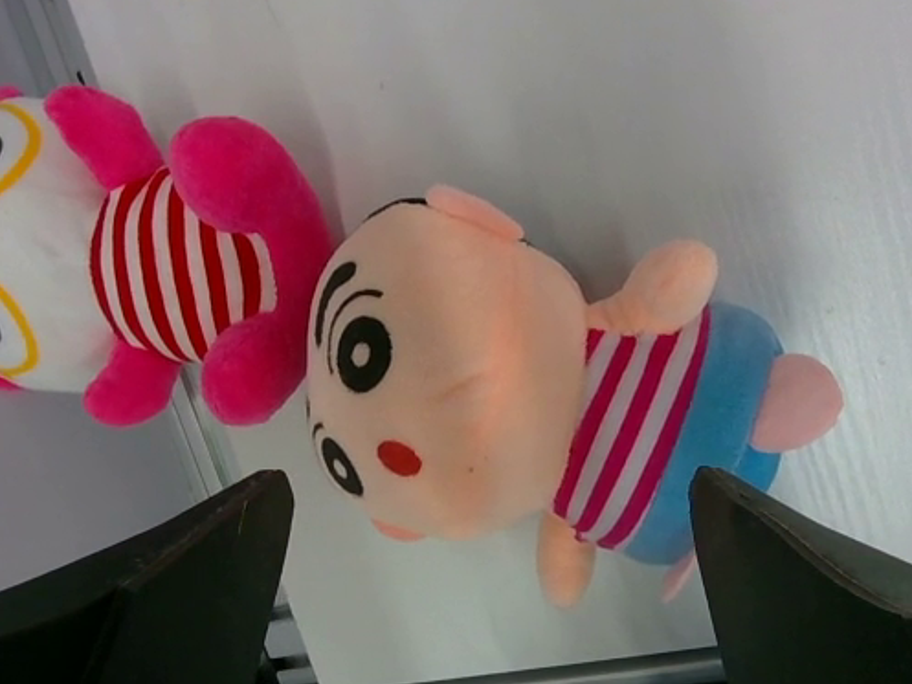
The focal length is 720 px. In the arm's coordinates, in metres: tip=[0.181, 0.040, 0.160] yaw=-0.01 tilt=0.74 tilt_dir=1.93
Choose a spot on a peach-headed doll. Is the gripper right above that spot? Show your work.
Peach-headed doll: pixel (483, 398)
Going straight down, the gripper lands at: (566, 416)
Error right in the picture ≈ -0.020 m
Error up in the picture ≈ 0.007 m
Picture right, in the arm's axes = (cos(yaw), sin(yaw)) = (cos(-0.01), sin(-0.01)) = (1.000, -0.010)
Picture up, in the arm's axes = (-sin(yaw), cos(yaw)) = (0.010, 1.000)
Move = error right * picture right + error up * picture up = -0.020 * (1.000, -0.010) + 0.007 * (0.010, 1.000) = (-0.020, 0.007) m
New position = tip + move = (0.181, 0.040) + (-0.020, 0.007) = (0.161, 0.047) m
Distance to move = sqrt((-0.020)^2 + 0.007^2) = 0.021 m
Lined up (within 0.02 m)? 0.021 >= 0.02, so no
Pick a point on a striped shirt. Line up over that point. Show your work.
Striped shirt: pixel (173, 279)
Going straight down, the gripper lands at: (566, 416)
Error right in the picture ≈ -0.154 m
Error up in the picture ≈ 0.039 m
Picture right, in the arm's axes = (cos(yaw), sin(yaw)) = (cos(-0.01), sin(-0.01)) = (1.000, -0.010)
Picture up, in the arm's axes = (-sin(yaw), cos(yaw)) = (0.010, 1.000)
Move = error right * picture right + error up * picture up = -0.154 * (1.000, -0.010) + 0.039 * (0.010, 1.000) = (-0.154, 0.041) m
New position = tip + move = (0.181, 0.040) + (-0.154, 0.041) = (0.027, 0.081) m
Distance to move = sqrt((-0.154)^2 + 0.041^2) = 0.159 m
Lined up to begin with (within 0.02 m)? 0.159 >= 0.02, so no
